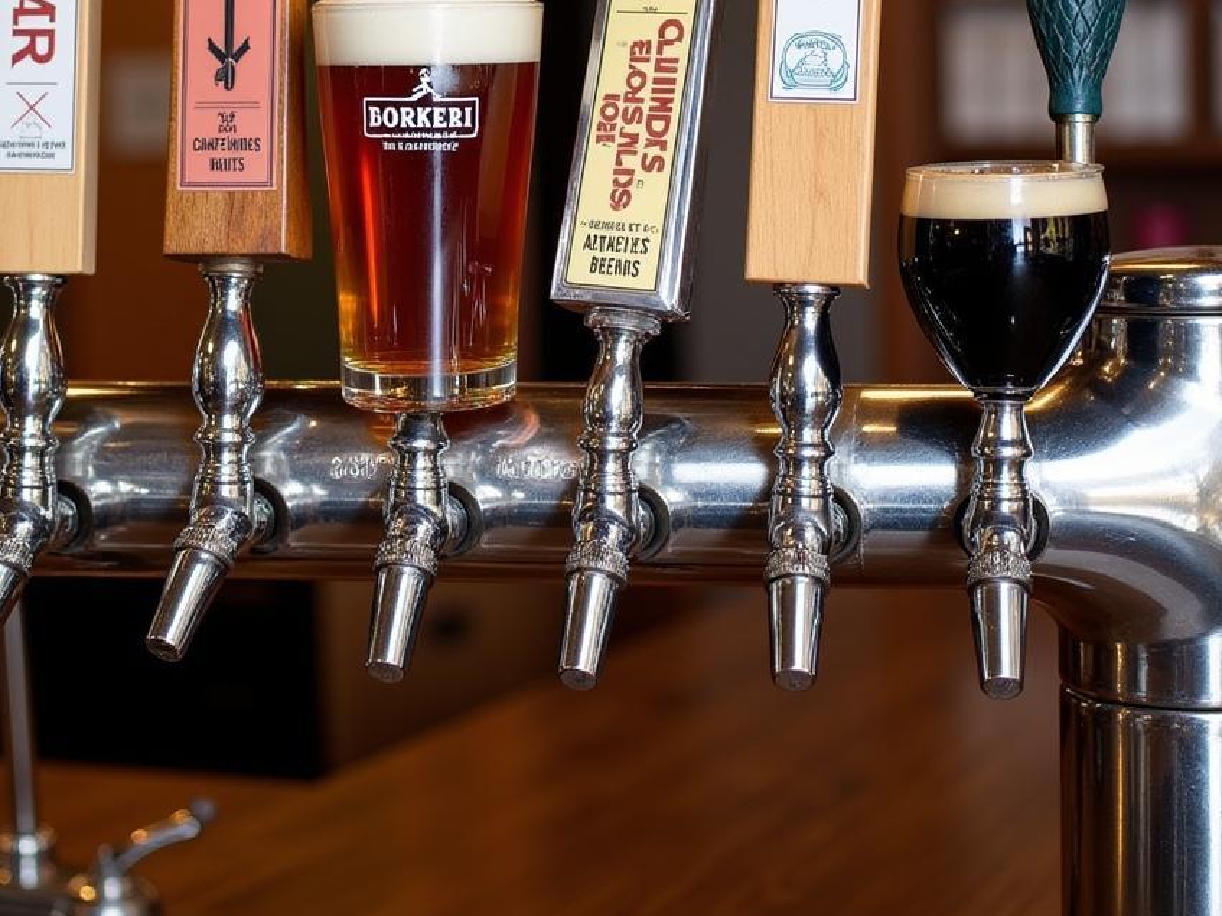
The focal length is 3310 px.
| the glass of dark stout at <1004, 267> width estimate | 7.3 centimetres |
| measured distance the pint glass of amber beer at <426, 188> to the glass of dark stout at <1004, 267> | 20.6 centimetres |
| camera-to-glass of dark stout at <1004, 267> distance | 115.3 centimetres |
